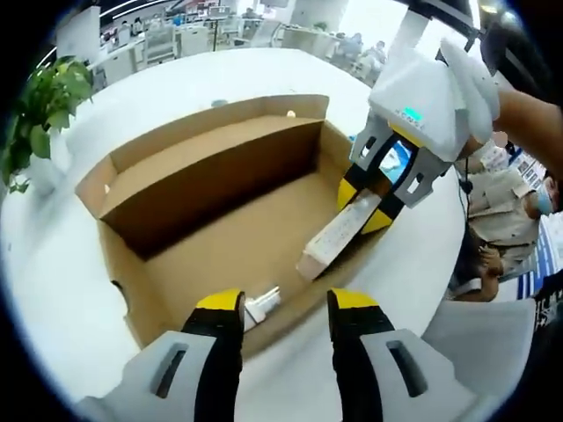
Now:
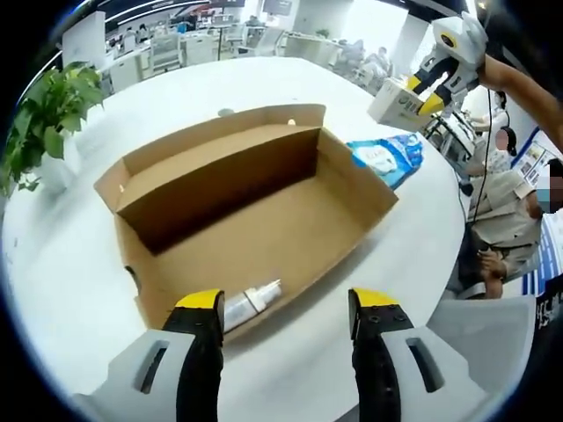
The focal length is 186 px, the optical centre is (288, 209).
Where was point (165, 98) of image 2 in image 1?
[157, 90]
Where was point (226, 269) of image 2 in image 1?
[222, 276]
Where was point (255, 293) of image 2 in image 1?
[253, 303]
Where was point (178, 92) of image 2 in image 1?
[170, 84]
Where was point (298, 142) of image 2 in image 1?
[299, 136]
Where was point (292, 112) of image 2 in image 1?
[292, 103]
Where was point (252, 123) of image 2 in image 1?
[249, 114]
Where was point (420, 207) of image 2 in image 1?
[423, 205]
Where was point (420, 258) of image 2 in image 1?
[424, 259]
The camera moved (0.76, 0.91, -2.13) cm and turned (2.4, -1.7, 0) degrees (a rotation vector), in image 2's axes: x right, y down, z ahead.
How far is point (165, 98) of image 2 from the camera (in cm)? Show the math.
In image 1: (157, 90)
Lens distortion: too large to triangulate
Depth ~ 40.5 cm
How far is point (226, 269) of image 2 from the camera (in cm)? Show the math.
In image 1: (222, 276)
Lens distortion: too large to triangulate
Depth ~ 20.9 cm
